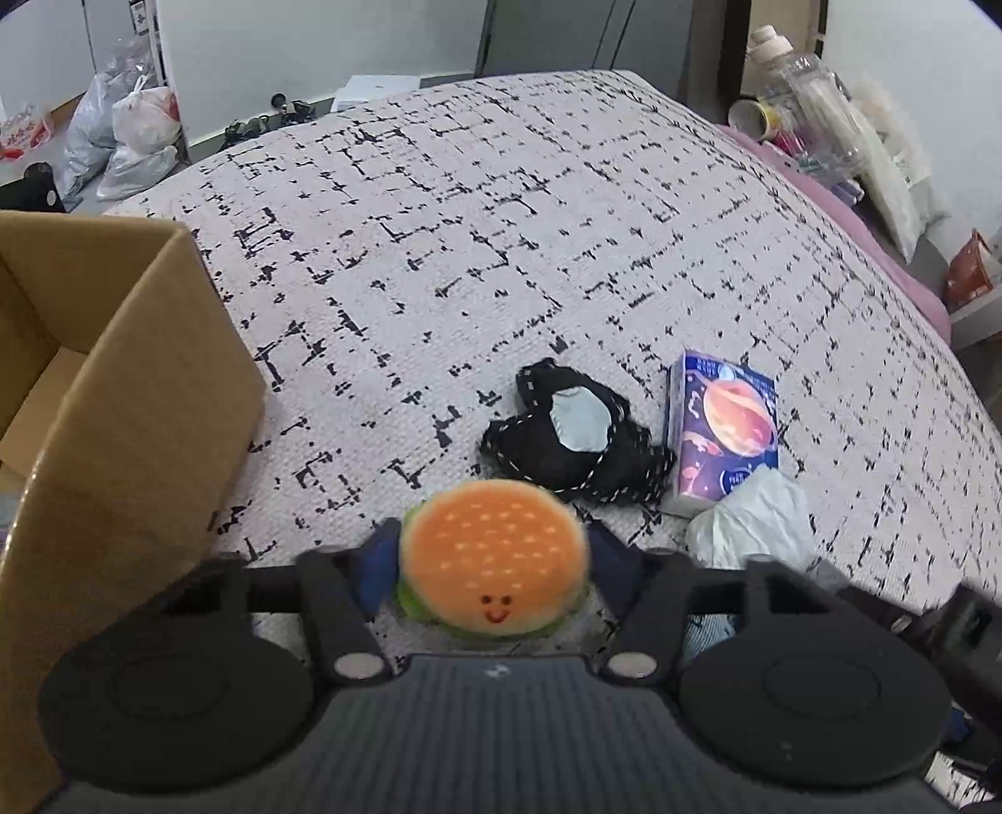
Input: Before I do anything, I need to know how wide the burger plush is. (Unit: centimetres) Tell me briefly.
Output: About 5.0 cm.
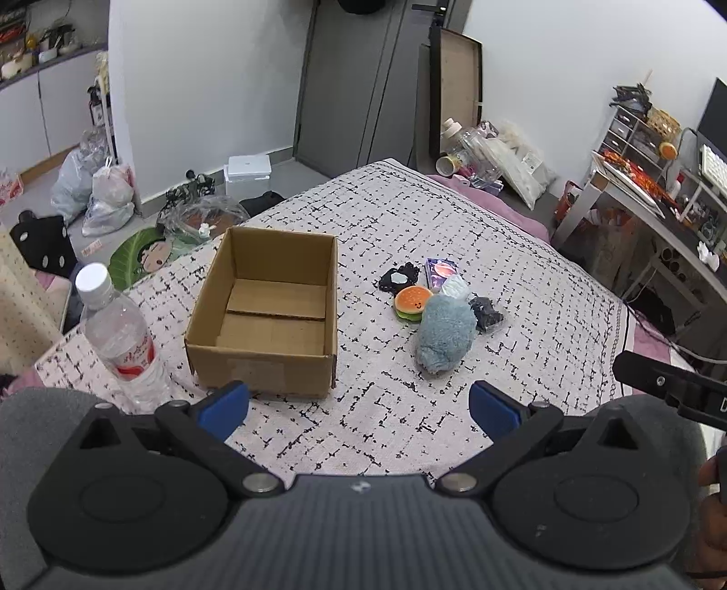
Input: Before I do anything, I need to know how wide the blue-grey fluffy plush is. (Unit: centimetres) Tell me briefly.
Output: About 6.8 cm.
